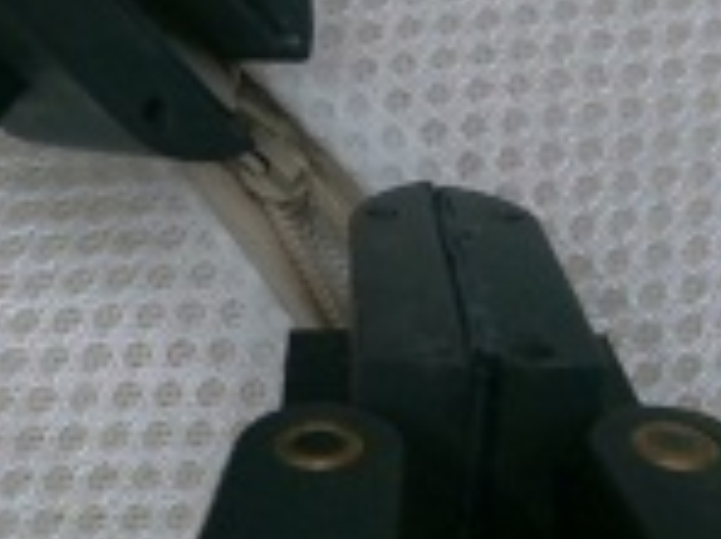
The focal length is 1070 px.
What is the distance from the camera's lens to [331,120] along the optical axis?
119mm

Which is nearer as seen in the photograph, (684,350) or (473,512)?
(473,512)

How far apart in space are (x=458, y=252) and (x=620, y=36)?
5.2 cm

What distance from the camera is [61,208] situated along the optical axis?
0.385 ft

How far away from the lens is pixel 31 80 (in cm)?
8.6

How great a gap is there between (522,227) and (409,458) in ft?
0.085

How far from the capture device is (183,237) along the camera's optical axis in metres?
0.116

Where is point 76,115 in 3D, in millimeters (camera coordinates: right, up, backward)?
(-24, 13, -89)

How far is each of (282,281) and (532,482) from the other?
0.174 feet

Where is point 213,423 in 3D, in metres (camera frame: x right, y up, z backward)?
(-0.015, -0.016, -0.112)

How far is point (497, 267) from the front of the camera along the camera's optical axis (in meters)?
0.078

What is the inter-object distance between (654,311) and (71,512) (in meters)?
0.065

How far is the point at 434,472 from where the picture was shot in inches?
2.62

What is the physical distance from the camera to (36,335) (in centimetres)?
11.5

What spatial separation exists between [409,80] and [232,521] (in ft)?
0.243

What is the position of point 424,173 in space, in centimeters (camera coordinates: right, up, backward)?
(0.7, 1.1, -11.7)

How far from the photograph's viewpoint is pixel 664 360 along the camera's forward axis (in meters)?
0.113

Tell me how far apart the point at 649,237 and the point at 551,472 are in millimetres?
56

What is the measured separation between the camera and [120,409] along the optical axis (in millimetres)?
113
